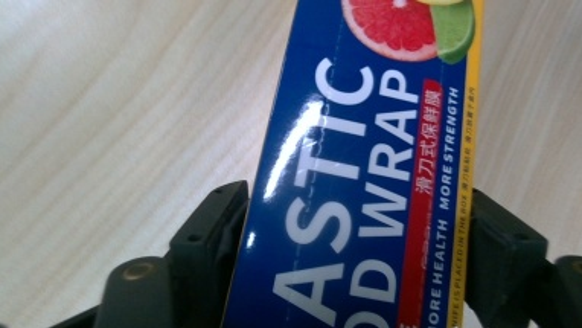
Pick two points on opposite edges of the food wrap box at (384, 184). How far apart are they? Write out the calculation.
Physical size ≈ 5.1 cm
Endpoints: (258, 176), (471, 191)
Size in the image = √((471 − 258)² + (191 − 176)²) = 214 px
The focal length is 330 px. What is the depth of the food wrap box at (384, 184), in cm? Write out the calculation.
Depth = focal length × physical size / size in the image = 330 × 5.1 / 214 = 7.9 cm
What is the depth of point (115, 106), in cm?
12.0
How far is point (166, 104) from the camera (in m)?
0.123
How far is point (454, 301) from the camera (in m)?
0.074
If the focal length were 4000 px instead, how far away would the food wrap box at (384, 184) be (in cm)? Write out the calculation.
Depth = focal length × physical size / size in the image = 4000 × 5.1 / 214 = 95.3 cm
